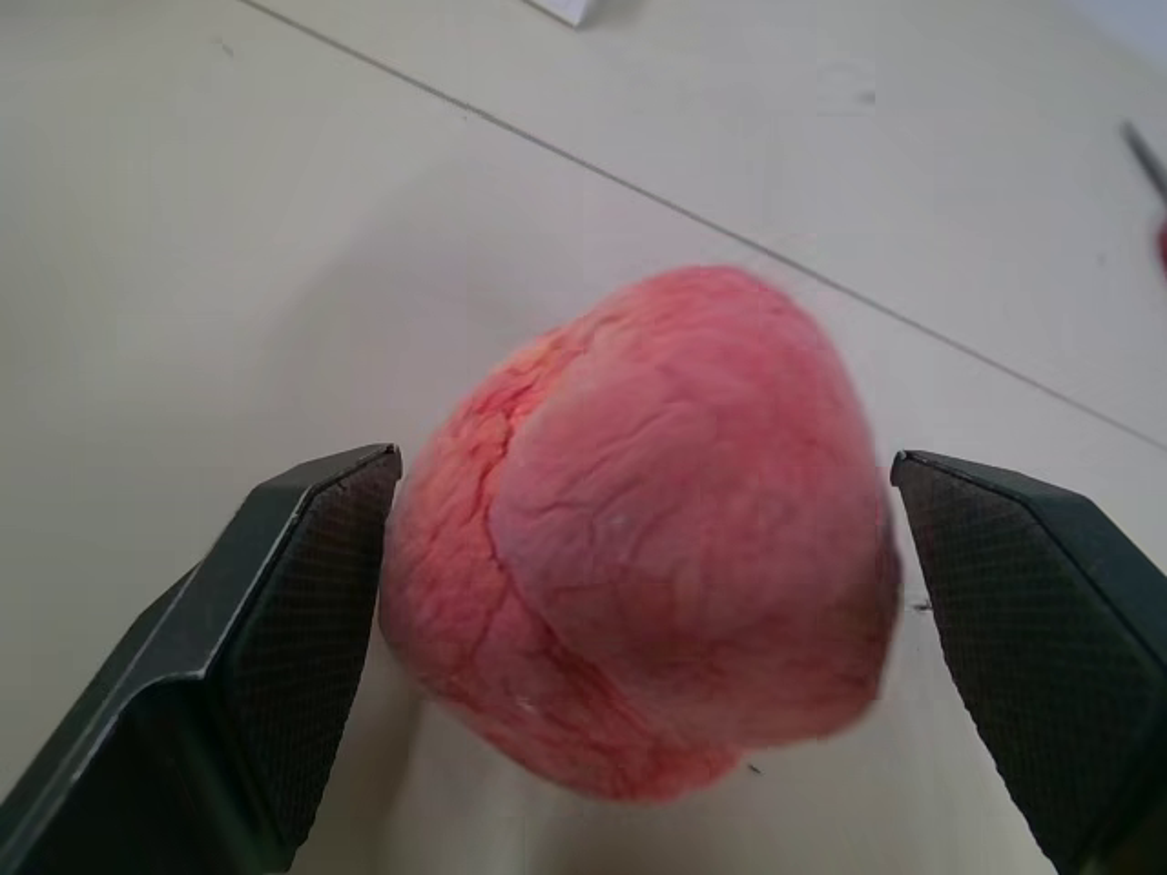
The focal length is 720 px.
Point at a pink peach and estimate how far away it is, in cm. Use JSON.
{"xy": [657, 531], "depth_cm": 6.8}
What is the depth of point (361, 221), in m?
0.146
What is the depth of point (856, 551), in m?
0.078
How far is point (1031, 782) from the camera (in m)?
0.070
